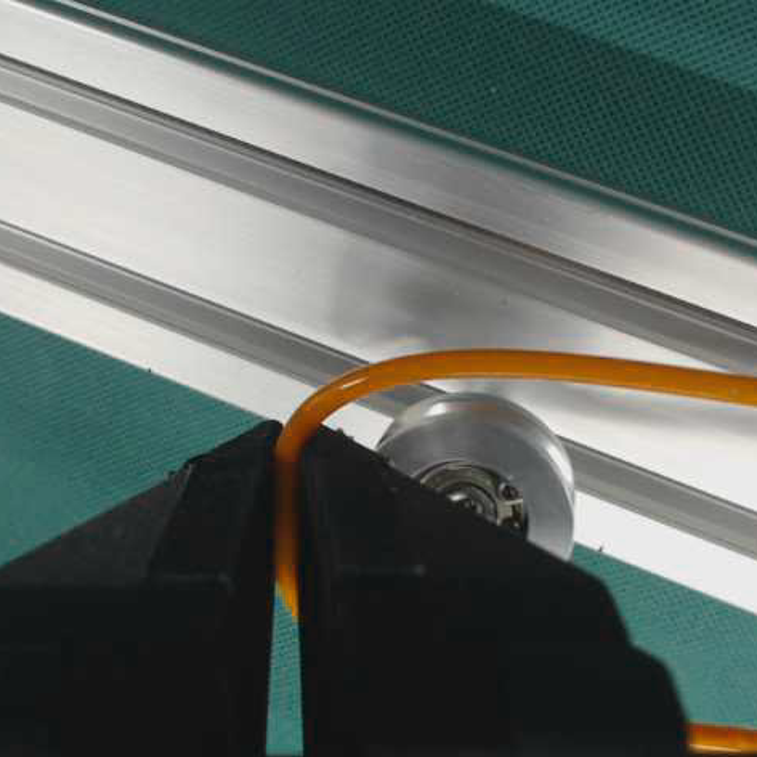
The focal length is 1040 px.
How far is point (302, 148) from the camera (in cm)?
16.8
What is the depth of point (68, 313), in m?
0.194
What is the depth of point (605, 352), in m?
0.169
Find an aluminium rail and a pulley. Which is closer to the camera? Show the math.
Aluminium rail: pixel (182, 210), depth ≈ 17.8 cm
Pulley: pixel (477, 465), depth ≈ 14.7 cm
Depths: 14.7 < 17.8
Closer to the camera: pulley
